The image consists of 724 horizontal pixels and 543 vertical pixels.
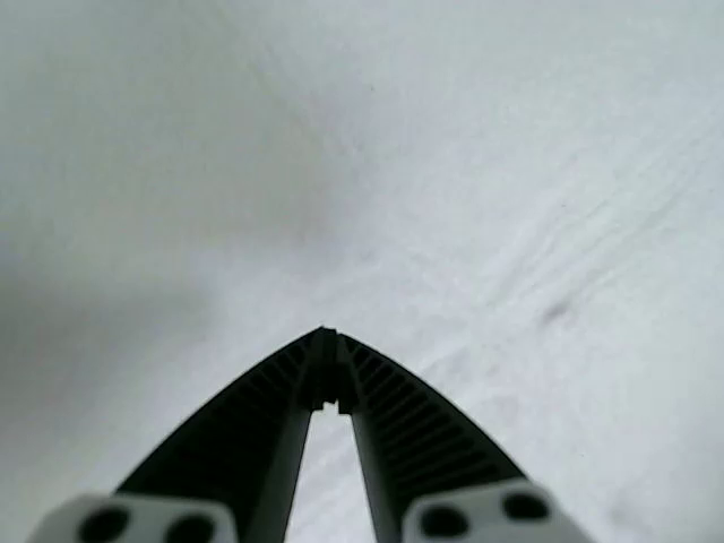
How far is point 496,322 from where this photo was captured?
0.559 feet

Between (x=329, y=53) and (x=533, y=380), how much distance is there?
12.8 cm

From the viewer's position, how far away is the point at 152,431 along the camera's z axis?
152 mm

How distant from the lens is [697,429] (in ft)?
0.59

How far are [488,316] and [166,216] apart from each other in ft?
0.35

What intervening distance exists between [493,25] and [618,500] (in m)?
0.17

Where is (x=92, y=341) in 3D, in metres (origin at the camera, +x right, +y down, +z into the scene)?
(-0.080, 0.021, 0.152)

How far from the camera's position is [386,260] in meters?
0.17

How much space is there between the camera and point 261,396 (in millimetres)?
106

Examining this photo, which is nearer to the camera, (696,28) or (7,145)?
(7,145)

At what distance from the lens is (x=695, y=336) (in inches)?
7.12

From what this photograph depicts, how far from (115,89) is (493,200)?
12.6 centimetres

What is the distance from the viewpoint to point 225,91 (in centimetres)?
16.3

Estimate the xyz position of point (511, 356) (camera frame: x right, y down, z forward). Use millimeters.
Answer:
(50, 28, 170)

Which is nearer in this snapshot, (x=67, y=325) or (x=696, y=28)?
(x=67, y=325)

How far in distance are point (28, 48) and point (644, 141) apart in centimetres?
20.6

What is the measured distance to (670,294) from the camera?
181 mm

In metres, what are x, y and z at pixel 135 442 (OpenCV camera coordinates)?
(-0.067, 0.050, 0.151)

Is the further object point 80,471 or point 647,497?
point 647,497

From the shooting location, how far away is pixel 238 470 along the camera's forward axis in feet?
0.28

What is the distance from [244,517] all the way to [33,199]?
12.4cm
